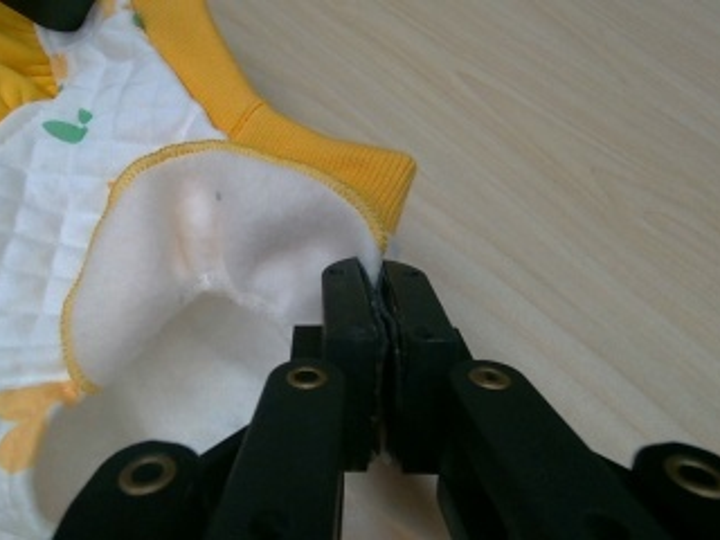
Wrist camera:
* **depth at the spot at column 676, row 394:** 167 mm
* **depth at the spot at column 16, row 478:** 97 mm
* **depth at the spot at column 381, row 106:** 215 mm
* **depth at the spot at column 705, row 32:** 246 mm
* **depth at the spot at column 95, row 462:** 144 mm
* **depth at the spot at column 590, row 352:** 171 mm
